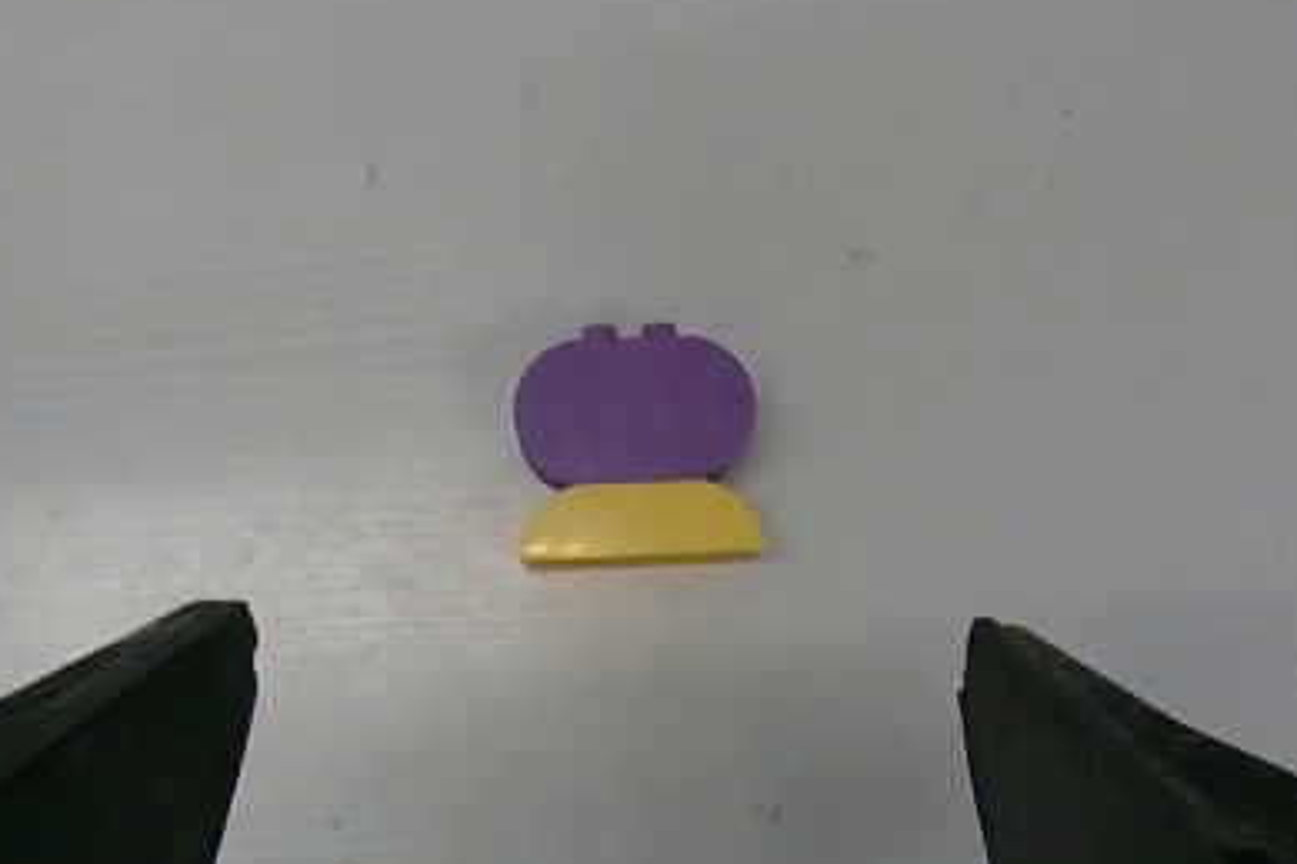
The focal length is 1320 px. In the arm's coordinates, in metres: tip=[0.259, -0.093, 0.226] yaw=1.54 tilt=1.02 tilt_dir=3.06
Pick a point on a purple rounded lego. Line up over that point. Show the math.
Purple rounded lego: at (611, 408)
Spot straight below the gripper: (570, 664)
Offset right in the picture ≈ 0.010 m
Offset up in the picture ≈ 0.066 m
Picture right, in the arm's axes = (cos(yaw), sin(yaw)) = (cos(1.54), sin(1.54)) = (0.031, 1.000)
Picture up, in the arm's axes = (-sin(yaw), cos(yaw)) = (-1.000, 0.031)
Move = offset right × picture right + offset up × picture up = 0.010 × (0.031, 1.000) + 0.066 × (-1.000, 0.031) = (-0.066, 0.012) m
Target = tip + move = (0.259, -0.093) + (-0.066, 0.012) = (0.193, -0.081) m
Length of the move = √((-0.066)² + 0.012²) = 0.067 m
Already lined up (within 0.02 m)? 0.067 ≥ 0.02, so no
